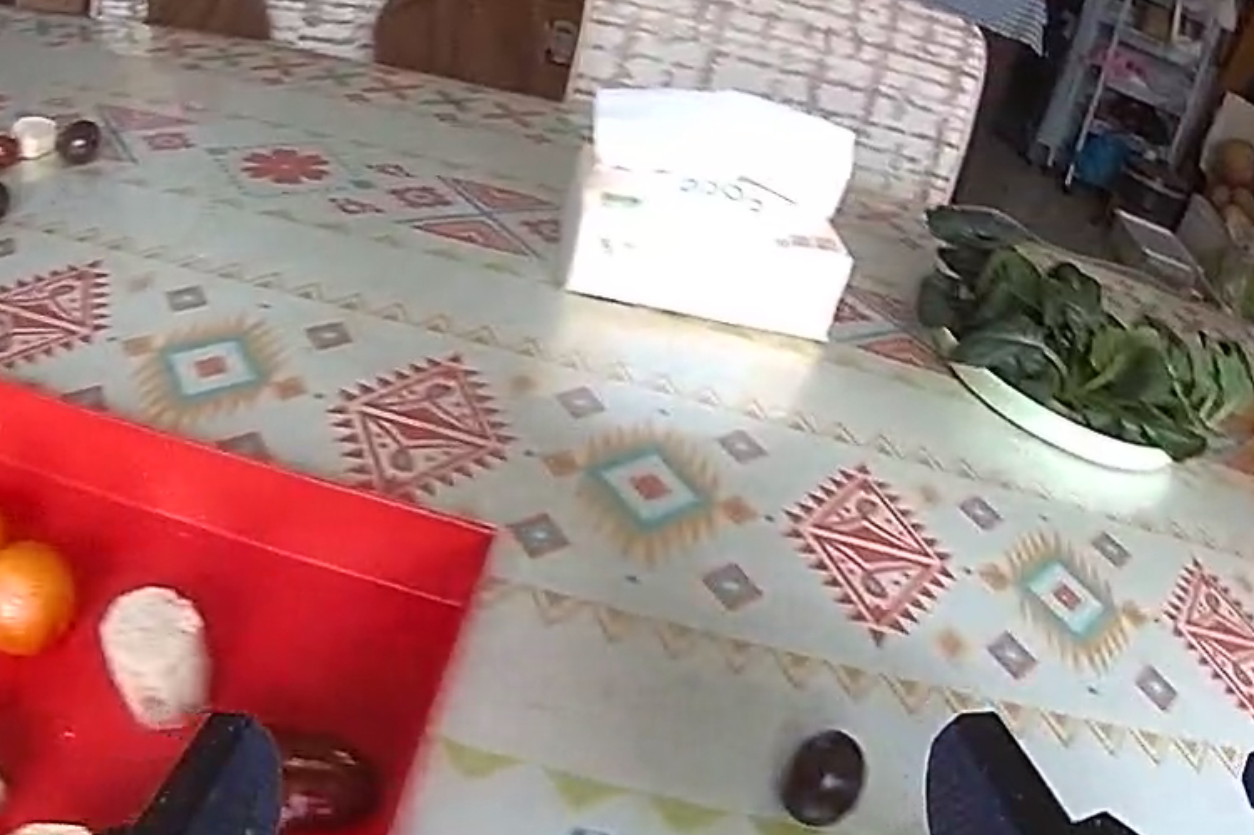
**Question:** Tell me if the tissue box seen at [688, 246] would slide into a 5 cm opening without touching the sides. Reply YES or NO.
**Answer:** NO

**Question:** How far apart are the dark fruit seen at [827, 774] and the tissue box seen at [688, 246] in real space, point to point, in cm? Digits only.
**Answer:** 29

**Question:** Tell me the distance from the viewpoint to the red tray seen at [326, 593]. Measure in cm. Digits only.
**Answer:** 32

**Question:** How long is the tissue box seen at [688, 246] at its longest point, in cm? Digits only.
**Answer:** 15

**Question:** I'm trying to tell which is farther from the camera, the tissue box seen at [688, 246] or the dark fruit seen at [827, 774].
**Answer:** tissue box

